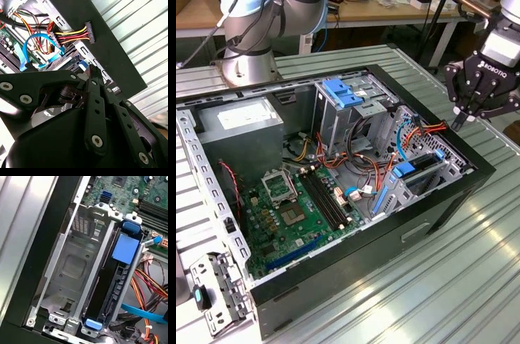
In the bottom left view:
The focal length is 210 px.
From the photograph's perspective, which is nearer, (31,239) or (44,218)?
(44,218)

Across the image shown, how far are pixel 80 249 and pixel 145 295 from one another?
14.0cm

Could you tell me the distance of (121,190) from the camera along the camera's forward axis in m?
0.363

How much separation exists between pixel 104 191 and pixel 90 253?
107 millimetres

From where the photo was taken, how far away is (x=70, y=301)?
339 mm

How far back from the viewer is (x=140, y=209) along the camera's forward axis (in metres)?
0.354

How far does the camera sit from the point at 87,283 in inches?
8.49

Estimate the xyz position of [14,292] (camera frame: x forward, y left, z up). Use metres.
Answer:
(0.195, 0.066, -0.031)

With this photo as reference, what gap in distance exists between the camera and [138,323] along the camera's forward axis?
362 mm

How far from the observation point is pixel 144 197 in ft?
1.188

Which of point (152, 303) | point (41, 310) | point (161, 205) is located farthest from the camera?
point (161, 205)

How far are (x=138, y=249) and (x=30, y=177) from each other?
259 millimetres

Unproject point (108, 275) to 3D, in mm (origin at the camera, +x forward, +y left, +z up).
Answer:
(216, -26, -17)

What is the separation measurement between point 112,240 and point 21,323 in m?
0.121

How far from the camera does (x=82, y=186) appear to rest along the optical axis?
0.209 metres

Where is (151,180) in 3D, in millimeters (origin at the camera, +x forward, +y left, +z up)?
(364, -115, 134)

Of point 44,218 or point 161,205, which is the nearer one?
point 44,218

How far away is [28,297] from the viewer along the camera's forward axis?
0.195 m

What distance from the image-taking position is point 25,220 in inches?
14.92

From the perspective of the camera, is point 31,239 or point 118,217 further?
point 31,239

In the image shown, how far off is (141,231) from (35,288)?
4.78 inches

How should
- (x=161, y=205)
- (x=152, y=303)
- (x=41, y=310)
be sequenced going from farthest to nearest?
1. (x=161, y=205)
2. (x=152, y=303)
3. (x=41, y=310)

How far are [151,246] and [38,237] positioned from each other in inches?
8.82
